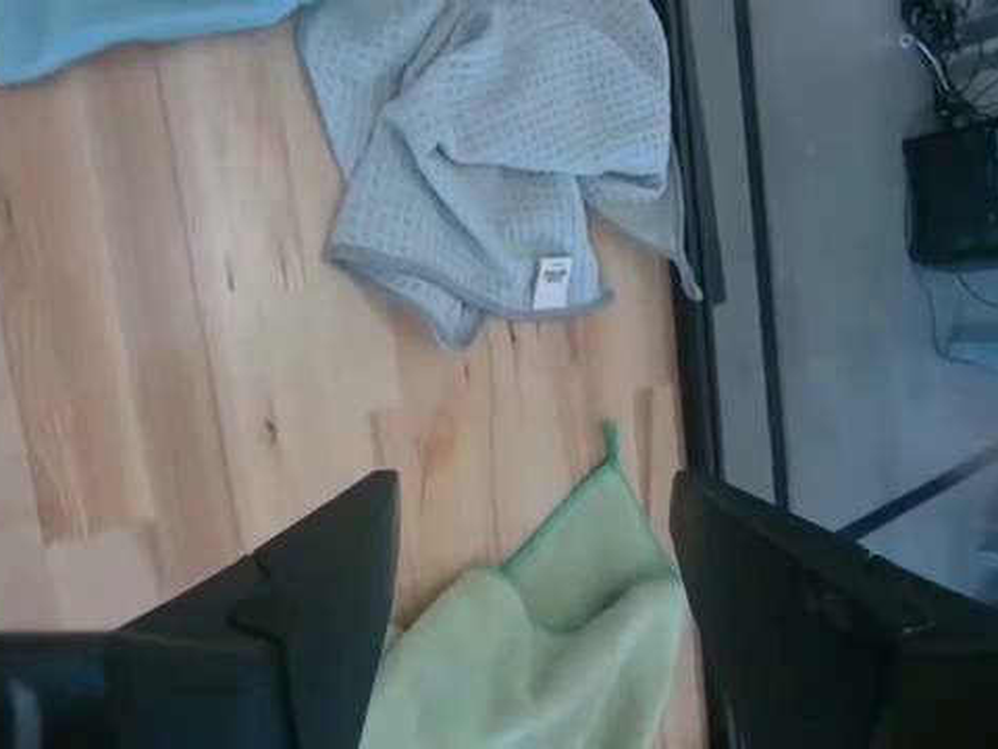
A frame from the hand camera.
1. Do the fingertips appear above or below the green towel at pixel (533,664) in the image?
above
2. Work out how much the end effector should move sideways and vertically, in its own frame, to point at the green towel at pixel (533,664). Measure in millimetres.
25 millimetres to the right, 238 millimetres down
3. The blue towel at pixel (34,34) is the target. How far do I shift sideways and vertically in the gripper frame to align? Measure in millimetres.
180 millimetres to the left, 89 millimetres up
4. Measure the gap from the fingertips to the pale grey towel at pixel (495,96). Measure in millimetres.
311 millimetres
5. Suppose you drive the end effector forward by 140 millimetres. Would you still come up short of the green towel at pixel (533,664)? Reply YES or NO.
YES
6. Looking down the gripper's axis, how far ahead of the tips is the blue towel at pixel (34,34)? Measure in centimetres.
19.2 centimetres
